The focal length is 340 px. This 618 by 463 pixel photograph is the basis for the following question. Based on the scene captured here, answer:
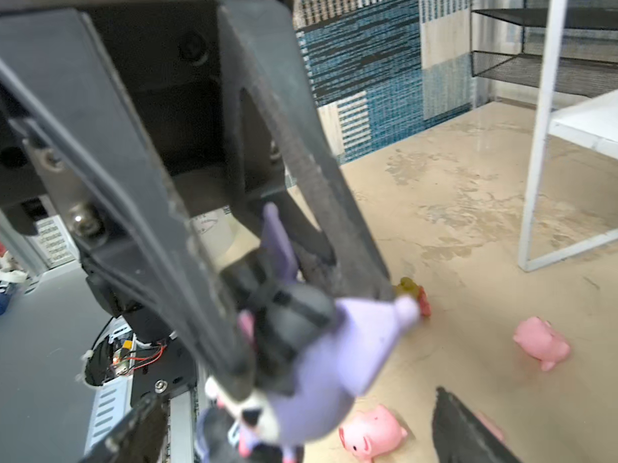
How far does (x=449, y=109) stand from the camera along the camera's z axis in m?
0.816

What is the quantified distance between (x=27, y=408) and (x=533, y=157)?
59.5 centimetres

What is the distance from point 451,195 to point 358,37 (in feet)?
1.201

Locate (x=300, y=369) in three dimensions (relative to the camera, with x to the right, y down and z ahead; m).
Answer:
(-0.002, 0.025, 0.066)

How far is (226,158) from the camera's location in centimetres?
11.2

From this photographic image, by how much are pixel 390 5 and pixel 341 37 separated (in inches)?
4.56

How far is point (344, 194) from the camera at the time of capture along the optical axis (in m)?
0.069

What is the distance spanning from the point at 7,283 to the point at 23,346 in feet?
0.624

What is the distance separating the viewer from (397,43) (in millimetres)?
703

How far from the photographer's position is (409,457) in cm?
26.7

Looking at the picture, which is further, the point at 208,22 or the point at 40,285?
the point at 40,285

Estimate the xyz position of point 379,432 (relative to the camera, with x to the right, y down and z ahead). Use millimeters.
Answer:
(53, 143, 261)

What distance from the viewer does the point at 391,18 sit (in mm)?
676

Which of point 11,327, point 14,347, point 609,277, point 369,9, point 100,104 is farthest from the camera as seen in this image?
point 369,9

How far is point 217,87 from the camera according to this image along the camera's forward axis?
99 millimetres

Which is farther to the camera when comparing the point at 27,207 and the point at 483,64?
the point at 483,64

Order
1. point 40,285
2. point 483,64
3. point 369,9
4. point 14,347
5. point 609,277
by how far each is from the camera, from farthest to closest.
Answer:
point 483,64 → point 369,9 → point 40,285 → point 14,347 → point 609,277

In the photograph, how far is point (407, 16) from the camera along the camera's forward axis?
2.248 ft

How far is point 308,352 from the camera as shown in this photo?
66 mm

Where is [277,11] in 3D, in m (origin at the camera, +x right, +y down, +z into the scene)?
(-0.009, -0.055, 0.089)

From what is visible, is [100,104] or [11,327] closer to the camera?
[100,104]

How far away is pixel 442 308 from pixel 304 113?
0.341 meters

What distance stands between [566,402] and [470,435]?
269mm
